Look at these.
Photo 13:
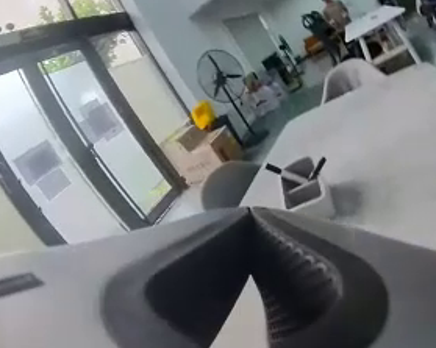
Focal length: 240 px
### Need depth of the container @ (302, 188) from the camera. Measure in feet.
1.6ft.

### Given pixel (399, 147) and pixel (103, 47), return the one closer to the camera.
Pixel (399, 147).

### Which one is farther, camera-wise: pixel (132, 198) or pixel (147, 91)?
Pixel (147, 91).

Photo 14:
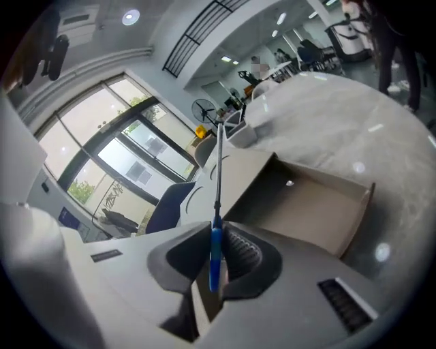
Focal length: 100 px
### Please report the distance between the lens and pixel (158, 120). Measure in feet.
8.8ft.

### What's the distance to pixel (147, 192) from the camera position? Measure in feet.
6.7ft.

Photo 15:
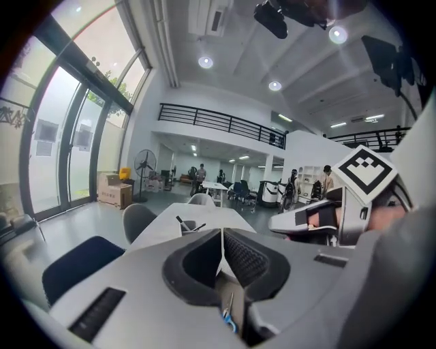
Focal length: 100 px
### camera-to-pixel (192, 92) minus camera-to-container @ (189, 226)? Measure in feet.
10.5ft.

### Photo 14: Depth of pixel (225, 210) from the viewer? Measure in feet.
0.5ft.

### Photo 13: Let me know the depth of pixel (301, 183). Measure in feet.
1.6ft.

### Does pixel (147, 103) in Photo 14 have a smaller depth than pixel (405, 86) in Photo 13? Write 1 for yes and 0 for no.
0

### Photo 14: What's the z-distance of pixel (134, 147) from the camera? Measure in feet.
6.7ft.

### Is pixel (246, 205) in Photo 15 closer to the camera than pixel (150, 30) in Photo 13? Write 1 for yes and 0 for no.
0

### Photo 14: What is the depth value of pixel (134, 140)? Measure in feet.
6.8ft.

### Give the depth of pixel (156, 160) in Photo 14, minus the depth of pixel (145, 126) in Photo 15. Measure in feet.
-2.0ft.

